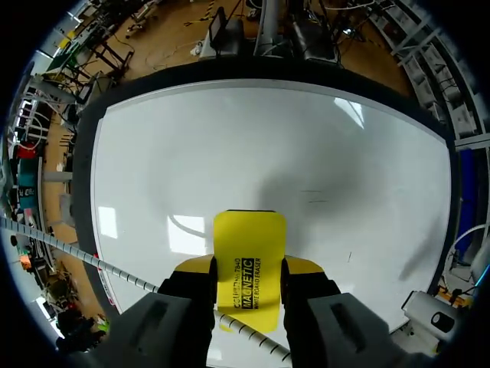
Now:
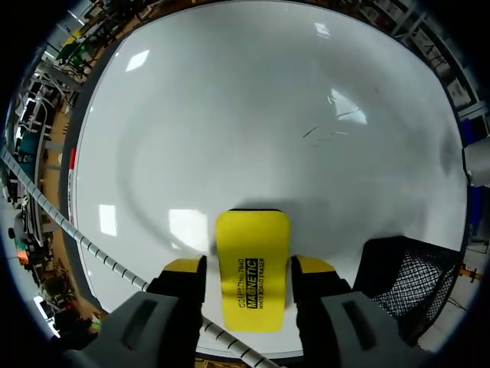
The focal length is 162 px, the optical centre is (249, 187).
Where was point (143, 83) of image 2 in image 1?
[146, 240]
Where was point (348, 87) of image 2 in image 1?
hidden
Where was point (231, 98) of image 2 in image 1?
hidden
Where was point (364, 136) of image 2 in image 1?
hidden
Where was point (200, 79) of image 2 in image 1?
hidden
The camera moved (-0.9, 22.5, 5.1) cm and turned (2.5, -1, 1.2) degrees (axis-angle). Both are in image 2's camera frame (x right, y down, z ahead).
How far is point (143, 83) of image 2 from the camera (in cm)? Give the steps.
In image 1: (146, 240)
Lens distortion: too large to triangulate
Depth by eye: about 14.2 cm
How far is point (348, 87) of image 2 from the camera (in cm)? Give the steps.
In image 1: hidden, so can't triangulate
Depth by eye: about 12.8 cm
